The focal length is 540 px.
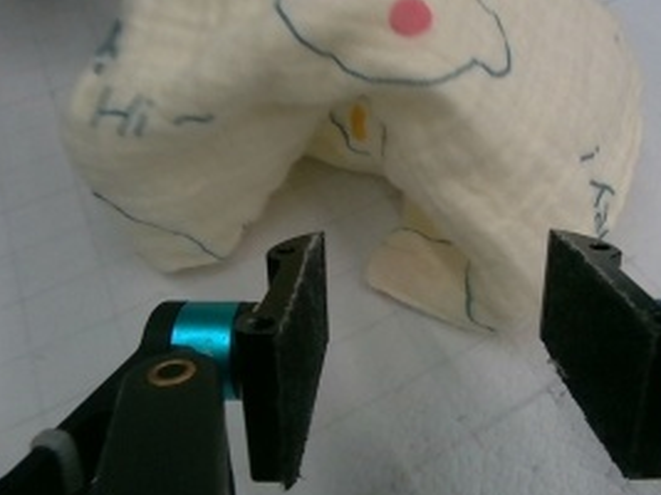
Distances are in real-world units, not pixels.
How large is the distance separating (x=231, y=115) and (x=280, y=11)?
0.081ft

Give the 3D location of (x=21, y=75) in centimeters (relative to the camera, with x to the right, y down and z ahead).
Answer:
(-12.8, -7.1, 23.6)

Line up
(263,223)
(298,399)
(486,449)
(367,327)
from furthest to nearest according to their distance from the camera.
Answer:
1. (263,223)
2. (367,327)
3. (486,449)
4. (298,399)

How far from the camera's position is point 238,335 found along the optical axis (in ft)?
0.245

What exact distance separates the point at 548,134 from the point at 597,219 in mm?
25

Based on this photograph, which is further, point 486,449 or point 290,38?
point 486,449

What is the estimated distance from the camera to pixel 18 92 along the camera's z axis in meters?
0.230

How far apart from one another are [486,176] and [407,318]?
51 millimetres

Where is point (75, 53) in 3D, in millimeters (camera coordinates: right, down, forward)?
(-109, -84, 243)

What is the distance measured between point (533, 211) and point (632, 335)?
0.192ft

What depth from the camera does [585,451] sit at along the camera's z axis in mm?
127

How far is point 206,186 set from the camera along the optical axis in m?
0.137

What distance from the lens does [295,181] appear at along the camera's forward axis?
188 mm

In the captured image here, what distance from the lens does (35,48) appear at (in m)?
0.247

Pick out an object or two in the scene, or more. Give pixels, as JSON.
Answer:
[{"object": "cloth", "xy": [352, 120]}]

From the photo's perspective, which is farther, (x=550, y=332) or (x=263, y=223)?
(x=263, y=223)

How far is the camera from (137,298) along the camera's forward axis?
0.166 meters

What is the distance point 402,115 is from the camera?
0.119 metres
